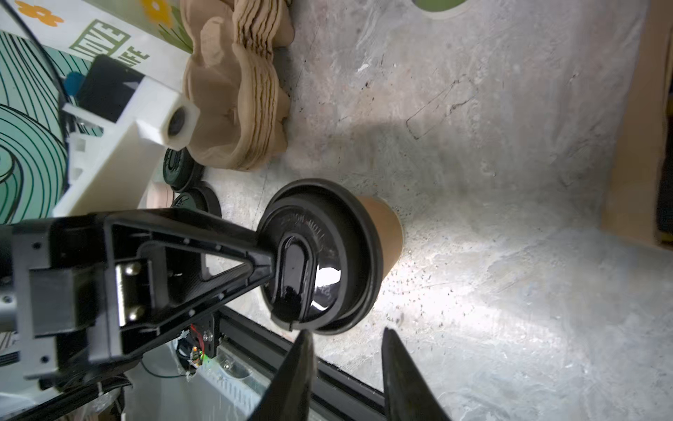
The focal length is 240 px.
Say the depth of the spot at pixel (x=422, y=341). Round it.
20 centimetres
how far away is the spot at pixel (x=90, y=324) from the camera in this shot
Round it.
11 centimetres
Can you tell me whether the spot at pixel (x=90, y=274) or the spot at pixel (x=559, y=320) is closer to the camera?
the spot at pixel (x=90, y=274)
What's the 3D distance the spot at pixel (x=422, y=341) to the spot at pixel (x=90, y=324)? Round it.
22 centimetres
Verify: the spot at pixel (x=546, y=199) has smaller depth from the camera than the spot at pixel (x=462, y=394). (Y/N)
Y
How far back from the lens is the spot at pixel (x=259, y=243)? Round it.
15 centimetres
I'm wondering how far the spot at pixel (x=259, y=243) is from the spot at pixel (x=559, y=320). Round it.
20 centimetres
